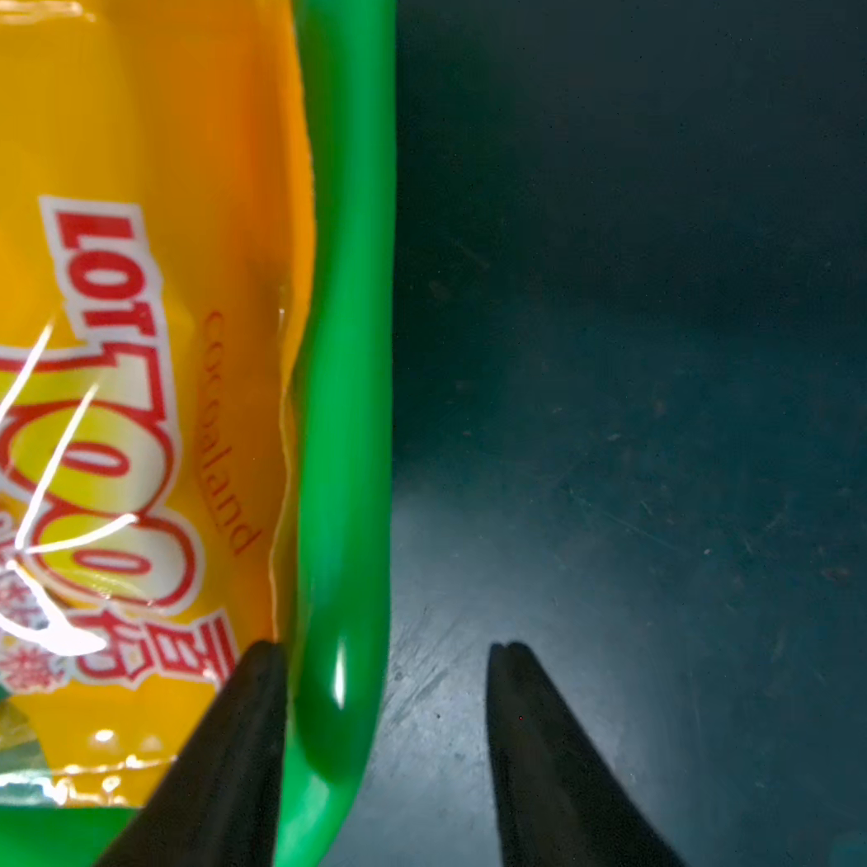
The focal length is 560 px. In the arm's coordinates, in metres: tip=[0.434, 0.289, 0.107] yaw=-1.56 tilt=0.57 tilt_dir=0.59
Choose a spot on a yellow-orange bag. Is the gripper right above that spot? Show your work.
Yellow-orange bag: pixel (45, 134)
Going straight down, the gripper lands at: (395, 673)
Offset right in the picture ≈ -0.043 m
Offset up in the picture ≈ 0.082 m
Picture right, in the arm's axes = (cos(yaw), sin(yaw)) = (cos(-1.56), sin(-1.56)) = (0.011, -1.000)
Picture up, in the arm's axes = (-sin(yaw), cos(yaw)) = (1.000, 0.011)
Move = offset right × picture right + offset up × picture up = -0.043 × (0.011, -1.000) + 0.082 × (1.000, 0.011) = (0.082, 0.044) m
Goal = tip + move = (0.434, 0.289) + (0.082, 0.044) = (0.516, 0.333) m
Length of the move = √(0.082² + 0.044²) = 0.093 m
Lined up (within 0.02 m)? 0.093 ≥ 0.02, so no
